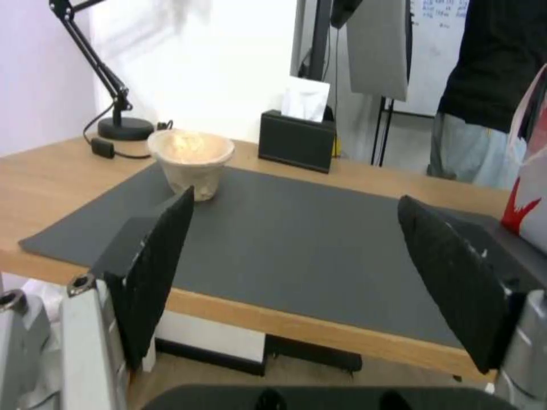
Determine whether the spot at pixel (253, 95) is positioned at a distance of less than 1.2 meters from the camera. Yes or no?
yes
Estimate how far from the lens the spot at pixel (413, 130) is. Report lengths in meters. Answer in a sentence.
Looking through the camera, the spot at pixel (413, 130) is about 2.813 meters away.
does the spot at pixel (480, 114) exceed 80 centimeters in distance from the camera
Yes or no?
yes
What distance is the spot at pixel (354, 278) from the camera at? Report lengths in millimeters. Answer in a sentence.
The spot at pixel (354, 278) lies at roughly 375 millimeters from the camera.
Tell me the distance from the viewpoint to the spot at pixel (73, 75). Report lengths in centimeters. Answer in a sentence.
In camera coordinates, the spot at pixel (73, 75) has a depth of 94.1 centimeters.
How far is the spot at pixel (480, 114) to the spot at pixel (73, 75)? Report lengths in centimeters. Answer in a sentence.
Going straight from the spot at pixel (480, 114) to the spot at pixel (73, 75) covers 157.1 centimeters.
